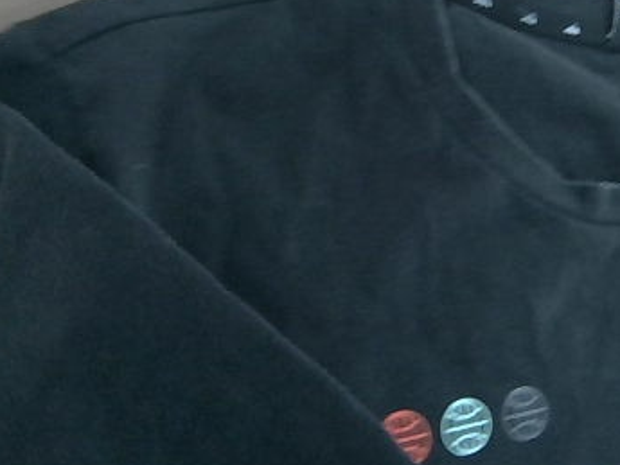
So how far away from us is the surface at (x=513, y=462) in this picture?
27.9 cm from the camera.
So how far away from us is the surface at (x=583, y=295) in this picture?
29.8 cm from the camera.
So how far away from us is the surface at (x=423, y=76) in this picture?
28.5 cm from the camera.
So how far away from us is the surface at (x=575, y=333) in this picture?
29.5 cm from the camera.
So how far away from us is the surface at (x=252, y=246) in this picture?
26.1 cm from the camera.
